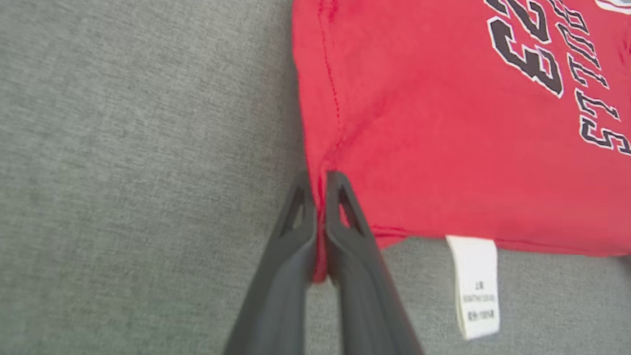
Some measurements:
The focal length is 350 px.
From this vantage point, how far off is the point at (544, 338)?
195 millimetres
The point at (208, 25) closer than 300 millimetres to the lens?
Yes
Are the camera and the point at (35, 239) separated by more than 270 millimetres?
No
The point at (119, 185) and the point at (549, 131): which one is nearer to the camera?
The point at (119, 185)
What's the depth to the point at (432, 15)?
201 millimetres
distance camera the point at (565, 194)
204 millimetres
